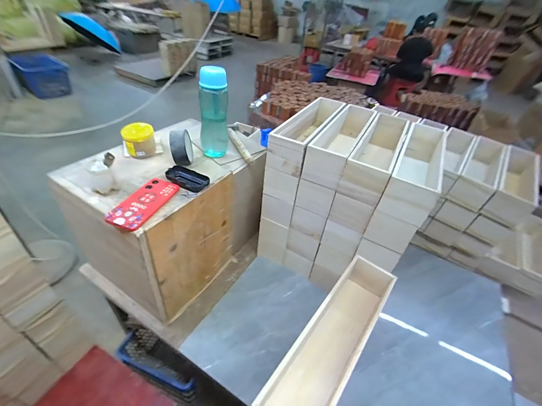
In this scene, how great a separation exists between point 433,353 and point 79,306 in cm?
176.2

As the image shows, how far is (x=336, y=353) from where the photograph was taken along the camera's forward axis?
593 millimetres

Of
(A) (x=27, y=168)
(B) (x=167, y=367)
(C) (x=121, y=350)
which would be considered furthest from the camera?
(A) (x=27, y=168)

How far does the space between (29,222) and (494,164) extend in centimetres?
204.1

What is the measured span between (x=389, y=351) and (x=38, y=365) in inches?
38.41

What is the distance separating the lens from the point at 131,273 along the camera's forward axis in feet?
2.228

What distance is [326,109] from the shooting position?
924mm

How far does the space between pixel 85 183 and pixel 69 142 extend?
6.659 feet

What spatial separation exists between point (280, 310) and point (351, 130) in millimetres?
636

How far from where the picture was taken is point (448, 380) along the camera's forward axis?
691 millimetres

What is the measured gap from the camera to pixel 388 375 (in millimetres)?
693

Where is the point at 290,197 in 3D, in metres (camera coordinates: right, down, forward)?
(0.055, -0.014, 0.756)

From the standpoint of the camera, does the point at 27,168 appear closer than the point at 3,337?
No

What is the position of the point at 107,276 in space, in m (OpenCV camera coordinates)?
(-0.493, 0.222, 0.808)

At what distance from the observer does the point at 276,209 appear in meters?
0.807

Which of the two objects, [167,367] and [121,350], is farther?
[167,367]

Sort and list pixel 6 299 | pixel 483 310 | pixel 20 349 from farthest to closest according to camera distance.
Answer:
1. pixel 483 310
2. pixel 20 349
3. pixel 6 299

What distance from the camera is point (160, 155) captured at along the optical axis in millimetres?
753

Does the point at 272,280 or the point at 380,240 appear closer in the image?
the point at 380,240

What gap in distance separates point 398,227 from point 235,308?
1.677 feet

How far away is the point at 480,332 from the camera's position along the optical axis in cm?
80.8

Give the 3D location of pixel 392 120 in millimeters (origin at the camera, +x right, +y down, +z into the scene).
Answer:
(375, -256, 833)

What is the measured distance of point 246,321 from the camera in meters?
0.777
